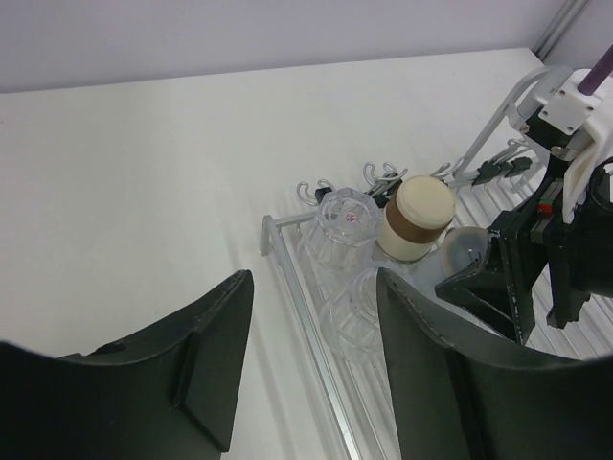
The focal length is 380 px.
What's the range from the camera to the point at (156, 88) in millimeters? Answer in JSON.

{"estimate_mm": 608}

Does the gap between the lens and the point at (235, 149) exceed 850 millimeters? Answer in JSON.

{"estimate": false}

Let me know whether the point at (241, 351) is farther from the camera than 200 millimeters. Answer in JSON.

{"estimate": false}

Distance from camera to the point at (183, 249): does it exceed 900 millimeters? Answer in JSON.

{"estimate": false}

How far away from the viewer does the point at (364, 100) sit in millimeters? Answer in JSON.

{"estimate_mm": 661}

